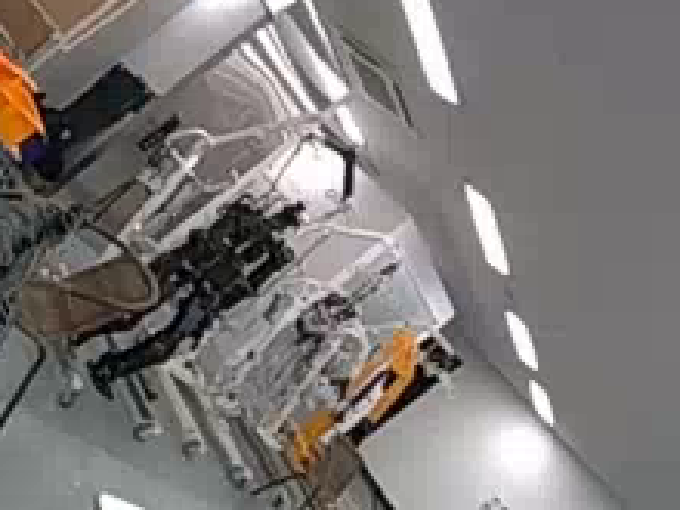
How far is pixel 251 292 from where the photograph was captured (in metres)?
3.428

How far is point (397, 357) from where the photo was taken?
6347mm

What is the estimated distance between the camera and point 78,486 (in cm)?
250.5

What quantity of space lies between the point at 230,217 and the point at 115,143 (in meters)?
2.106

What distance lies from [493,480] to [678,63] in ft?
23.568

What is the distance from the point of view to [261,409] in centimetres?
567.6

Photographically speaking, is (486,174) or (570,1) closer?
(570,1)

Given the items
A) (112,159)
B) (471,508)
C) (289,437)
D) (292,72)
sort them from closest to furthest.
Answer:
(112,159) < (292,72) < (289,437) < (471,508)

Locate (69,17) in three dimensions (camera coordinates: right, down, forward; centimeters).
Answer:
(-153.0, -135.5, 357.1)

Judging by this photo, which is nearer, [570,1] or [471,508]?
[570,1]

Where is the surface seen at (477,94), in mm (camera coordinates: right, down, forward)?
(845, -1024, 4416)

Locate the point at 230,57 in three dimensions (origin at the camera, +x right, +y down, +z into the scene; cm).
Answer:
(-85.5, -153.0, 507.2)

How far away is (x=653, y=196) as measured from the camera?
3.605 m

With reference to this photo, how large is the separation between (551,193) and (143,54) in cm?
329.9

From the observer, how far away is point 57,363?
2980 millimetres

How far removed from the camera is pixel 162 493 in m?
3.180

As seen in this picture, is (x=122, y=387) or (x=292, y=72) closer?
(x=122, y=387)

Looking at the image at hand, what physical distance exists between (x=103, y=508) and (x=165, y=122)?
14.115 feet

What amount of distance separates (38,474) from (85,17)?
8.408 ft

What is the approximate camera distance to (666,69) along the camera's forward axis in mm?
2876

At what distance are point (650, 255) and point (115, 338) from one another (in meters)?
3.053

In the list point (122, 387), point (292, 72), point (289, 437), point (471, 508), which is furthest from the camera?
point (471, 508)

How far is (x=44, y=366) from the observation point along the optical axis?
2.907 meters
